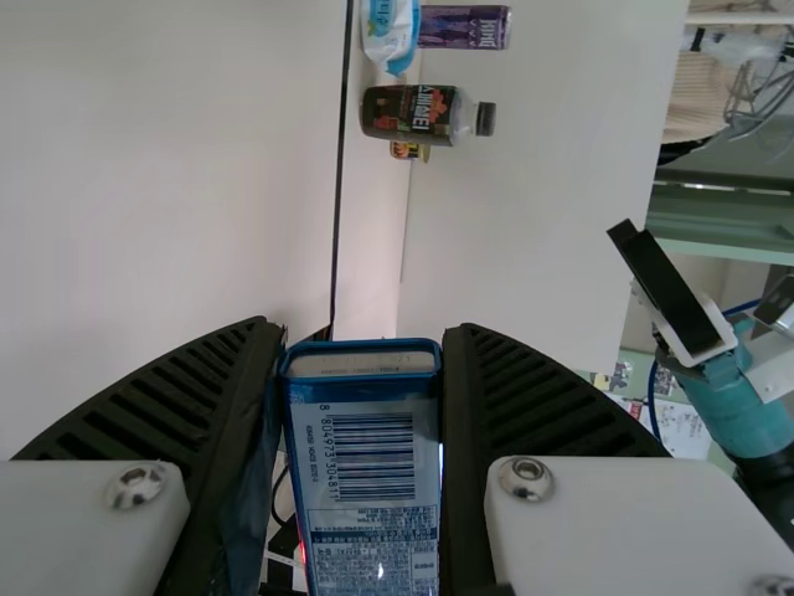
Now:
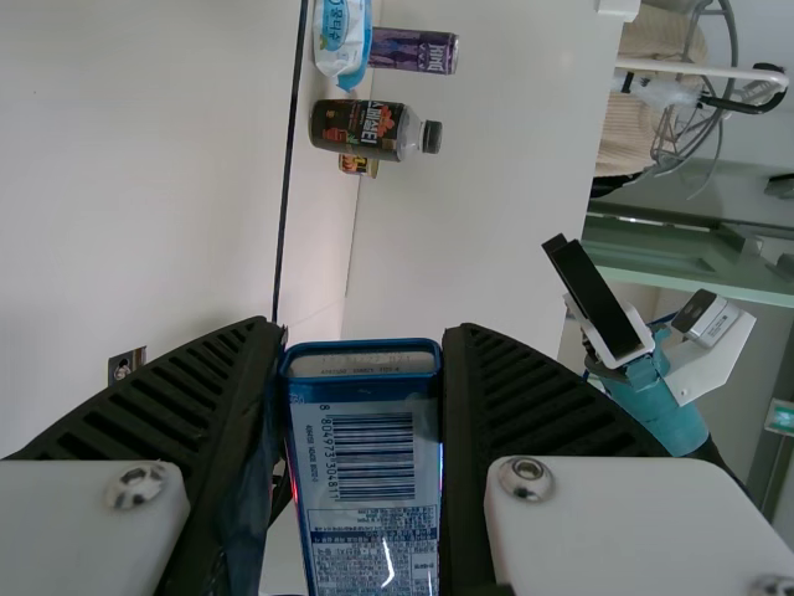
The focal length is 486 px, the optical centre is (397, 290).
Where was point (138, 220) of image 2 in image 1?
[200, 226]
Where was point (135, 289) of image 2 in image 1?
[201, 294]
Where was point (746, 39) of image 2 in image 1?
out of view
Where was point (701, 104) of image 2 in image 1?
[784, 57]
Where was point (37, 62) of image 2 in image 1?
[102, 83]
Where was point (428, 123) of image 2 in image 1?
[482, 105]
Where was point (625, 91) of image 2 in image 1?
[695, 49]
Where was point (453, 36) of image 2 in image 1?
[505, 9]
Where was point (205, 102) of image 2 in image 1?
[258, 103]
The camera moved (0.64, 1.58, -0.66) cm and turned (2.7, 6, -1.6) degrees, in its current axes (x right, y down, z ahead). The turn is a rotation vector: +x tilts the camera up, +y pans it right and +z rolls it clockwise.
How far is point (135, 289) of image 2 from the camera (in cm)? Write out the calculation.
In image 1: (201, 294)
Lens distortion: small
With the camera's turn undone = (201, 294) rotated by (-2.7, -6, 1.6) degrees = (138, 311)
Shift in y = 311 - 289 = 22 px
Pixels from centre = 311 - 290 = 21 px
Depth = (focal length * move down - pixels from centre * move ahead) / shift = (486 * 1.58 - 21 * (-0.66)) / 22 = (767.88 - (-13.86)) / 22 = 781.74 / 22 = 35.5 cm
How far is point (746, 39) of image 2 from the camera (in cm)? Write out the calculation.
In image 1: out of view, so can't triangulate
Depth ~ 175.4 cm
